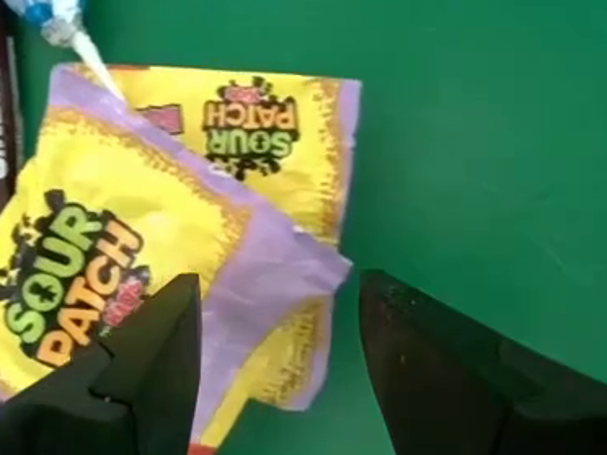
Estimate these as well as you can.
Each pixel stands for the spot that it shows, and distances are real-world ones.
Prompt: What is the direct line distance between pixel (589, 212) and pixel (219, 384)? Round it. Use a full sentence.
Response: Pixel (589, 212) and pixel (219, 384) are 10 centimetres apart.

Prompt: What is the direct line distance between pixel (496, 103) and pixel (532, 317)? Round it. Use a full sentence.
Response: Pixel (496, 103) and pixel (532, 317) are 5 centimetres apart.

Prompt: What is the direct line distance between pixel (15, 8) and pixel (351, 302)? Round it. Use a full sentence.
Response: Pixel (15, 8) and pixel (351, 302) are 11 centimetres apart.

